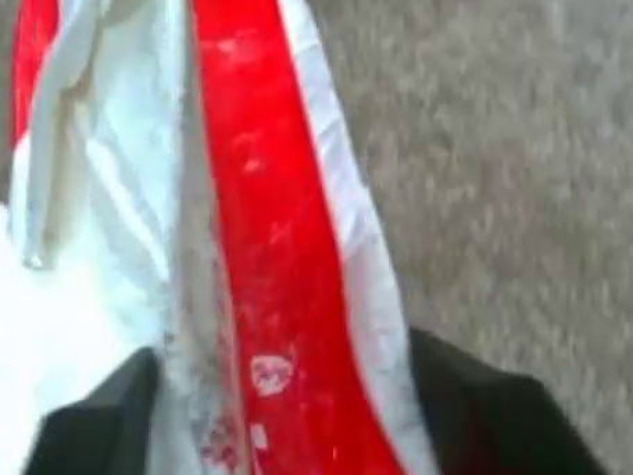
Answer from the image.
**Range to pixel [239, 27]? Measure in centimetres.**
Around 17 cm

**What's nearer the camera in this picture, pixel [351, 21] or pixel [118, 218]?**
Pixel [118, 218]

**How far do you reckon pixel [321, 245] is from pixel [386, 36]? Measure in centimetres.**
Around 5 cm

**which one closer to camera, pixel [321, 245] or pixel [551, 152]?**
Pixel [321, 245]

